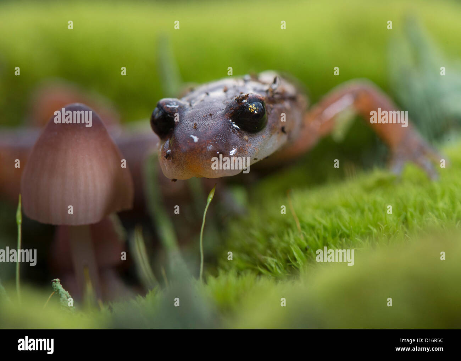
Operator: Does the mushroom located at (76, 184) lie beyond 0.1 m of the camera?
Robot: Nope
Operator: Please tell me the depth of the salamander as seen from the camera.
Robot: About 0.057 m
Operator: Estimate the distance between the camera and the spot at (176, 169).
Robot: About 0.051 m
